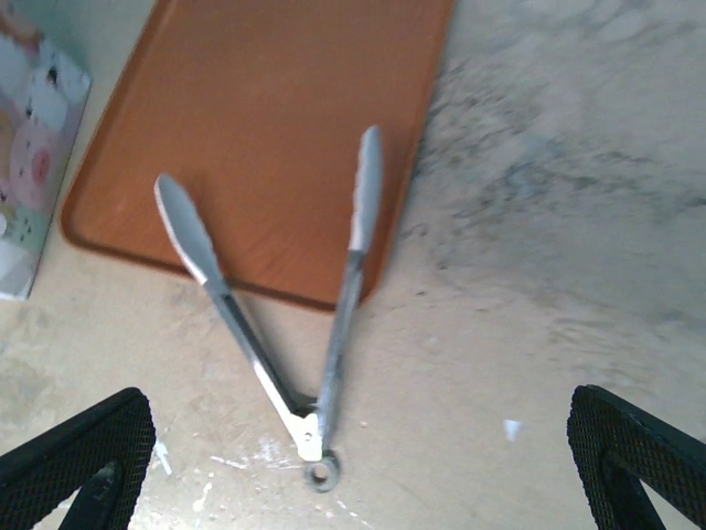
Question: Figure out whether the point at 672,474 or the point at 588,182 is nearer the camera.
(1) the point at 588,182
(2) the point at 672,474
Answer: 2

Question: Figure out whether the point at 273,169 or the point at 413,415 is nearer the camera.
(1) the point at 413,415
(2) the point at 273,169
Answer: 1

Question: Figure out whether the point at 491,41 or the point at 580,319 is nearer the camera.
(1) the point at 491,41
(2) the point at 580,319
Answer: 2

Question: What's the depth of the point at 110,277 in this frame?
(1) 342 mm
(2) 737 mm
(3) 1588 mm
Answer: 1

